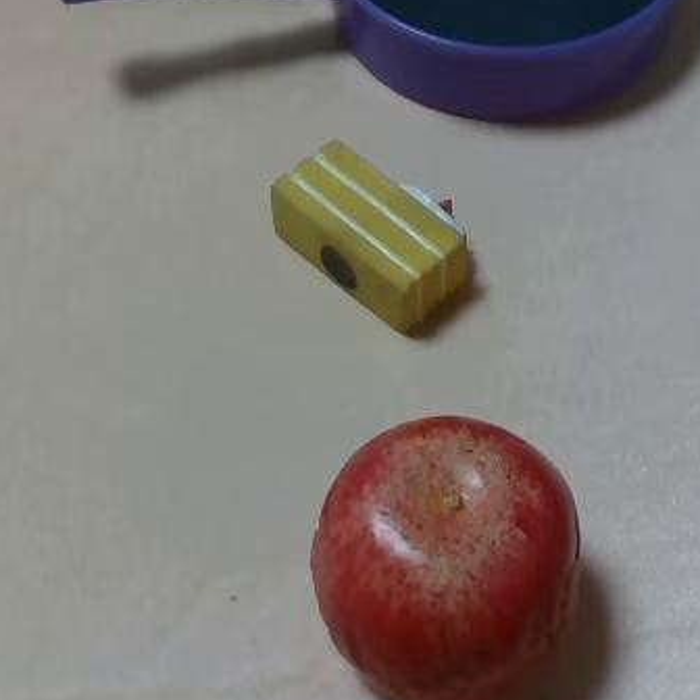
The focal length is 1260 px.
the yellow block tip-to-tip length (inches)	2.7
object width the yellow block (inches)	1.5
distance between the red apple at [446, 563] and the yellow block at [371, 234] (inches)	5.7
less depth (the red apple vs the yellow block)	red apple
